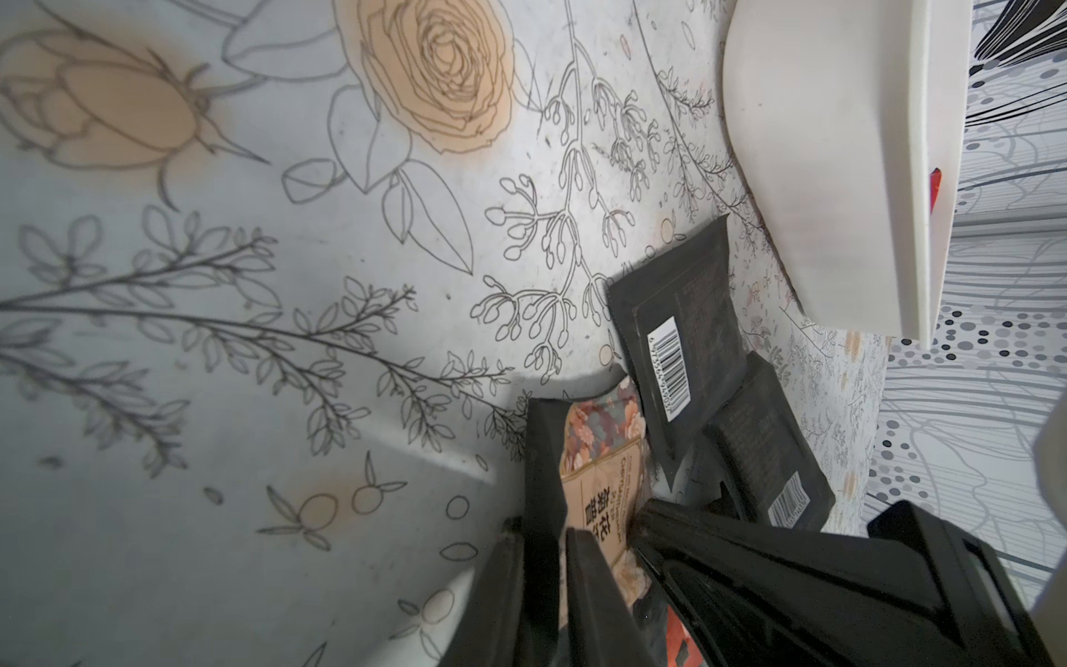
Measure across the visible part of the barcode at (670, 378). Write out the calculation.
Real size ≈ 3.6 cm
Edges: (660, 324), (678, 415)
Size in pixels = √((678 - 660)² + (415 - 324)²) = 93 px
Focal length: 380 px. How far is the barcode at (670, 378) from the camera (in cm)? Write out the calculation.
Distance = focal length × real size / size in pixels = 380 × 3.6 / 93 = 14.7 cm
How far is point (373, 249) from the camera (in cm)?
7.6
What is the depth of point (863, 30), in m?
0.12
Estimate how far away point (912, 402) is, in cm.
61.5
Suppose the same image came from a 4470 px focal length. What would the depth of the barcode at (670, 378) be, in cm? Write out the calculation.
Distance = focal length × real size / size in pixels = 4470 × 3.6 / 93 = 173.0 cm
